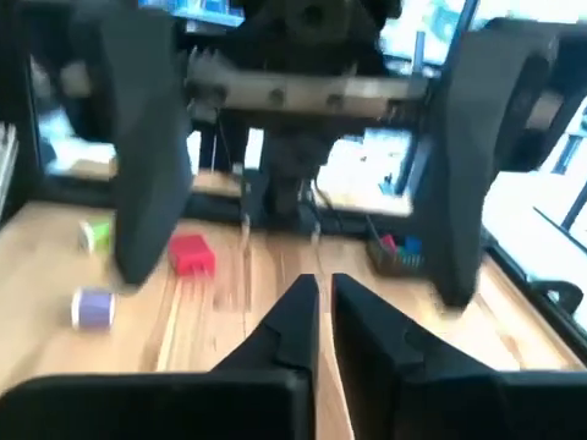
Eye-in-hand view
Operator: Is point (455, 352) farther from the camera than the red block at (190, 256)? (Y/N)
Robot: N
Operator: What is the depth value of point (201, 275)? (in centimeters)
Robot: 49.5
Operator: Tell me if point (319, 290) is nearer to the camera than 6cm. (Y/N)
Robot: N
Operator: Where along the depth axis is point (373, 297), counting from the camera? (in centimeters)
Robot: 8.9
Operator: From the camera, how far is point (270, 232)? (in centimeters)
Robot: 61.2
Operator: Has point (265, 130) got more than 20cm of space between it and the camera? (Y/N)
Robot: N
